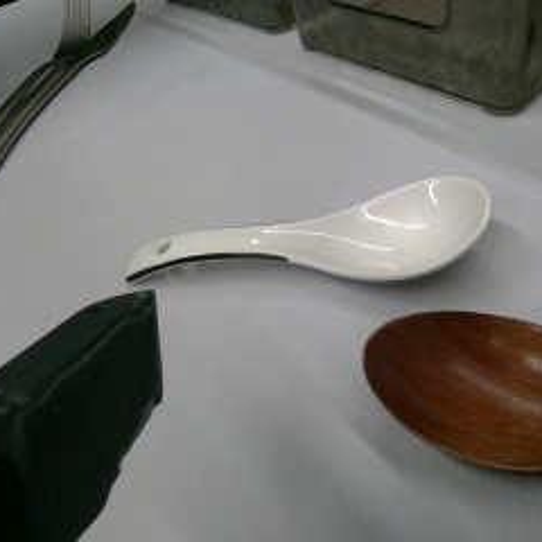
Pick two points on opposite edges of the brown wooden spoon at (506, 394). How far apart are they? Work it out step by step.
True span ~ 3.9 cm
Edges: (492, 467), (521, 320)
Apparent span = sqrt((521 - 492)**2 + (467 - 320)**2) = 150 px
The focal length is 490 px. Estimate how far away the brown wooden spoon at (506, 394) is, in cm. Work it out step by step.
Depth = focal length * true span / apparent span = 490 * 3.9 / 150 = 12.7 cm
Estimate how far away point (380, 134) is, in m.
0.22
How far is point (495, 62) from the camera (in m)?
0.20
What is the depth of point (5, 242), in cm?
21.7
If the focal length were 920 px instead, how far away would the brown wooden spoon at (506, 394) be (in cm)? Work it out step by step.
Depth = focal length * true span / apparent span = 920 * 3.9 / 150 = 23.9 cm
